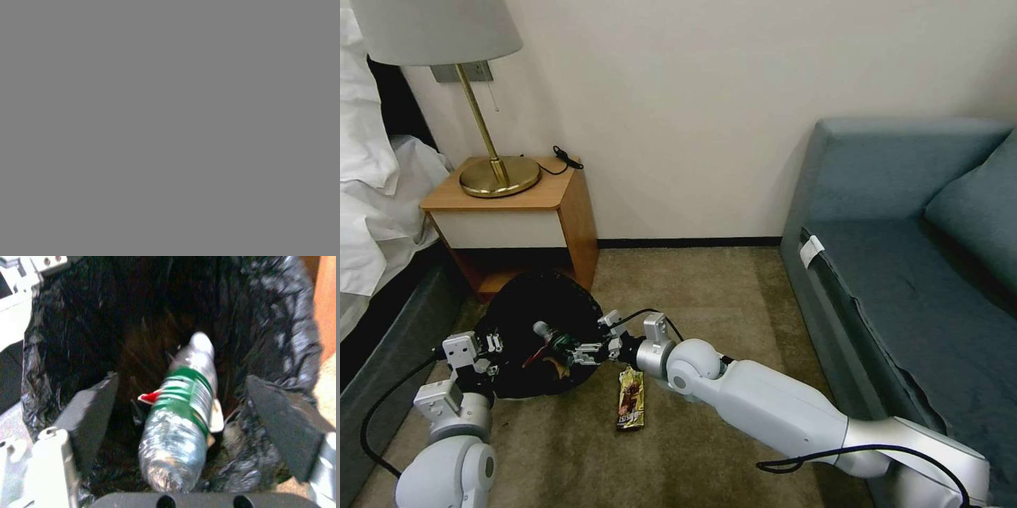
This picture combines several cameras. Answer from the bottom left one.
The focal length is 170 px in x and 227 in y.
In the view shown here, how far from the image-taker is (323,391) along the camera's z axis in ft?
1.486

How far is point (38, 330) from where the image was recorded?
0.190 metres

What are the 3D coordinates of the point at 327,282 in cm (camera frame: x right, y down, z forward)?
(34.3, -16.3, 37.1)

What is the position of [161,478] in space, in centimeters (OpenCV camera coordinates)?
(-0.7, 6.2, 14.7)

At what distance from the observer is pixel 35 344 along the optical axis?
18.6 cm

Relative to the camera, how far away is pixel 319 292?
371 mm

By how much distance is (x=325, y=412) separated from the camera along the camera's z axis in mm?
419

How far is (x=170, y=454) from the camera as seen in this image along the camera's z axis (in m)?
0.153

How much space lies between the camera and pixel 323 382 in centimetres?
46.9

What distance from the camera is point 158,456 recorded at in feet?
0.500

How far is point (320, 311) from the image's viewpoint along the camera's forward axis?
1.311 feet
